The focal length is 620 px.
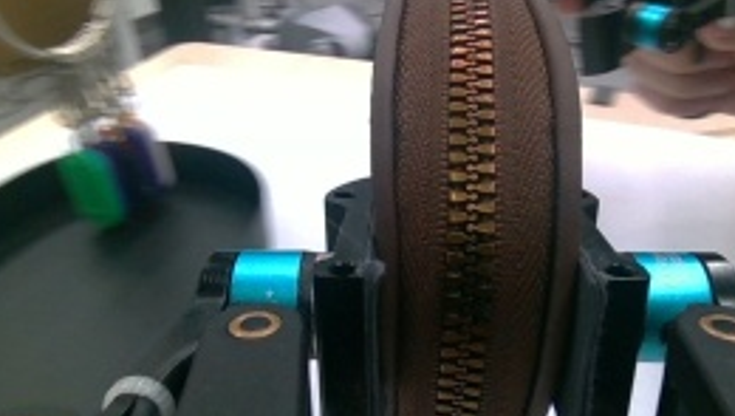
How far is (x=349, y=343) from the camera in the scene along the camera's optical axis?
8.1 cm

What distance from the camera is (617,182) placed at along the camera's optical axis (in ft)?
1.304

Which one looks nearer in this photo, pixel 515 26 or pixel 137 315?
pixel 515 26

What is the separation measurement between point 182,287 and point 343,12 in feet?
6.157

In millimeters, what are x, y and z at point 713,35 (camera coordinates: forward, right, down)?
(264, 154, -77)

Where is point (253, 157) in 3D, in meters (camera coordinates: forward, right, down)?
(0.434, -0.079, -0.035)

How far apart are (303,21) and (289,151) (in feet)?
5.506

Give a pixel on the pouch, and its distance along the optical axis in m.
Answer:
[476,236], 0.080 m

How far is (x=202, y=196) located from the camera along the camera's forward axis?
0.380 metres

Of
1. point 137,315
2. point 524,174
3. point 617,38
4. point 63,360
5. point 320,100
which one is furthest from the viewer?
point 320,100

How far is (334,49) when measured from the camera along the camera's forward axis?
6.421ft

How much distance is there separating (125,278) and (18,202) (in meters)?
0.084

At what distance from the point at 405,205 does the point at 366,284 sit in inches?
0.46

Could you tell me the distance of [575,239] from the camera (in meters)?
0.081

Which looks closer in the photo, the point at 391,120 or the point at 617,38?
the point at 391,120

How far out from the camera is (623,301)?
75 millimetres

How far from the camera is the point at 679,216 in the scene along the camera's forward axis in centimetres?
36.2

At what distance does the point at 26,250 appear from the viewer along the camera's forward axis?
344 millimetres
